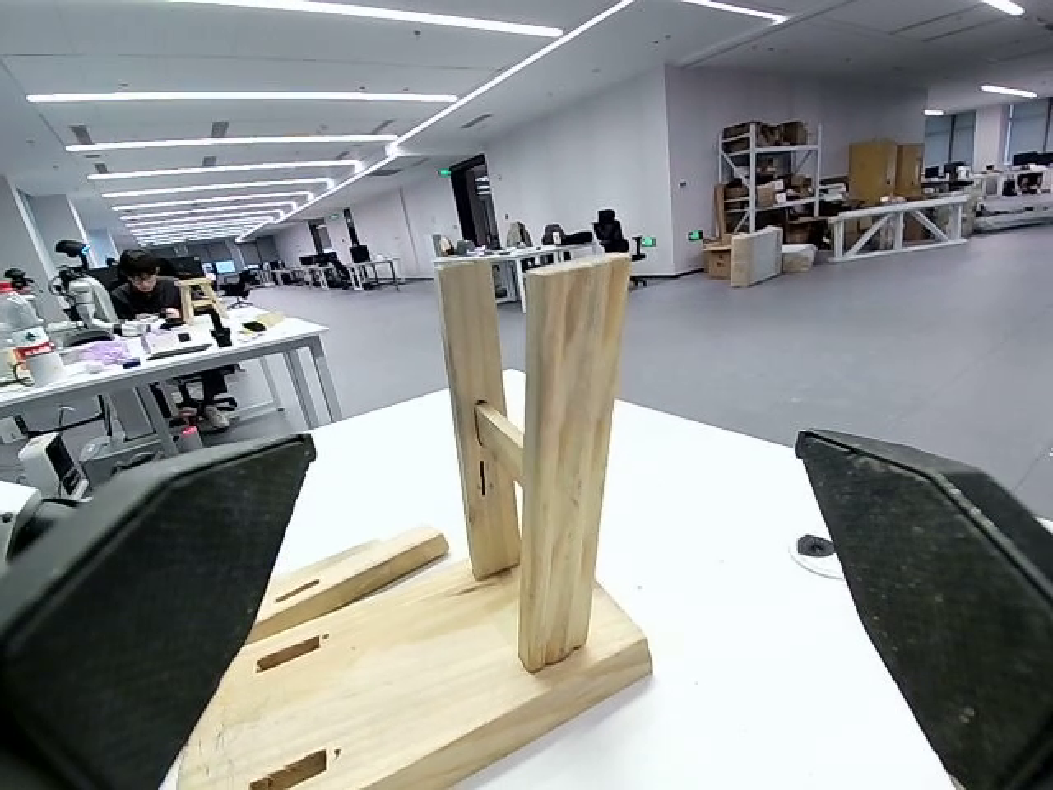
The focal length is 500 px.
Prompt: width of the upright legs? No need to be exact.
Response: 4 cm

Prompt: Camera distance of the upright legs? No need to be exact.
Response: 22 cm

